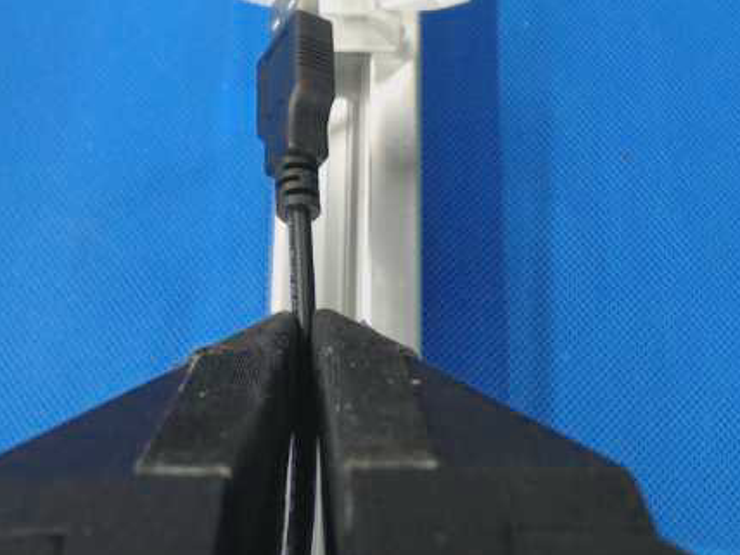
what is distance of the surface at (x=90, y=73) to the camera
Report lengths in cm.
Approx. 25.8 cm
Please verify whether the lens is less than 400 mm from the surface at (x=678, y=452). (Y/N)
Y
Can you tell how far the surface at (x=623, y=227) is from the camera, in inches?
Approx. 10.2 in
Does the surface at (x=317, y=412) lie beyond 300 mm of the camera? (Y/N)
N
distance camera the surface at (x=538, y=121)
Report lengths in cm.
Approx. 26.5 cm
